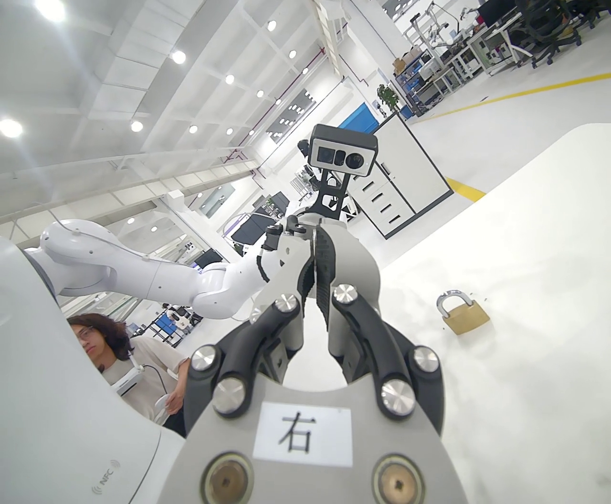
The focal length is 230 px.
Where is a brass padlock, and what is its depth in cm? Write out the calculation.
Pixel: (465, 319)
Edges: (445, 323), (473, 300)
Size in the image = √((473 - 445)² + (323 - 300)²) = 36 px
True size ≈ 4.2 cm
Distance from the camera = focal length · true size / size in the image = 230 · 4.2 / 36 = 26.8 cm
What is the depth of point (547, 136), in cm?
157.4
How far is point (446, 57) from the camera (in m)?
4.670
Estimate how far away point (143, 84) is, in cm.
317.6
